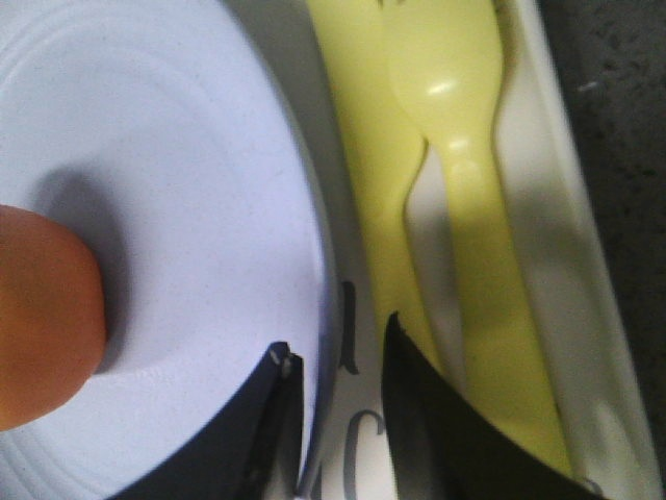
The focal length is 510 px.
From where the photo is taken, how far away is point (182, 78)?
0.514 feet

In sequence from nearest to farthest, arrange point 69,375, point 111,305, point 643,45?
point 643,45
point 69,375
point 111,305

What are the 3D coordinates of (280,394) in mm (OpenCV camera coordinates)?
(-9, 27, 89)

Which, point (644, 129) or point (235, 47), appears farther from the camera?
point (235, 47)

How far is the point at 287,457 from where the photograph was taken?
0.308 ft

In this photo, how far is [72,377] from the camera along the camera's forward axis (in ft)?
0.52

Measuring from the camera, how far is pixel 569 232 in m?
0.10

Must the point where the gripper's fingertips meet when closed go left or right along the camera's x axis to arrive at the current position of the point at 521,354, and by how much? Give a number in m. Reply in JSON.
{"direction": "right", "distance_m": 0.039}

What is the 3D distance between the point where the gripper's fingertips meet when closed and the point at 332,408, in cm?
2.8

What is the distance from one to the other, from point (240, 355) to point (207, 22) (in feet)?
0.32

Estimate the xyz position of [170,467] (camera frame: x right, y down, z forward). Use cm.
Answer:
(-2.1, 3.1, 6.9)

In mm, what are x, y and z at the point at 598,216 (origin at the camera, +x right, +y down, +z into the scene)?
(57, -5, 109)

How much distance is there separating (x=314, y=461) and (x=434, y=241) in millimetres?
67

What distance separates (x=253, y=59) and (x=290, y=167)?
0.03 metres

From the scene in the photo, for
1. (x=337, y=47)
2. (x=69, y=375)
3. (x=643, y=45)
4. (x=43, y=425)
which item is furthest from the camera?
(x=43, y=425)

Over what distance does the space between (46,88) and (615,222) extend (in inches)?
7.54

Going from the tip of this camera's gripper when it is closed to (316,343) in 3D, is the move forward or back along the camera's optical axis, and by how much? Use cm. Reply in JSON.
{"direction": "forward", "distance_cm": 2.2}

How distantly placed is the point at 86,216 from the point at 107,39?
61mm

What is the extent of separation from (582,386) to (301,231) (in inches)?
2.97

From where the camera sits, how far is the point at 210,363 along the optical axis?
15.8 cm

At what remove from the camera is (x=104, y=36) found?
172 mm

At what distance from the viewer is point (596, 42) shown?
0.350ft

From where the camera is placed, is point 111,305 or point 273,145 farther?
point 111,305

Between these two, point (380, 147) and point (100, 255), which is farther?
point (100, 255)

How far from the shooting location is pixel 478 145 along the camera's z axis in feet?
0.37

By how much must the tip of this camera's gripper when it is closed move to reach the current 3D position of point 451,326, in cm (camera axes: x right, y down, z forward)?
(2.5, -1.1, 0.4)

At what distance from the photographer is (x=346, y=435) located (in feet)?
0.46
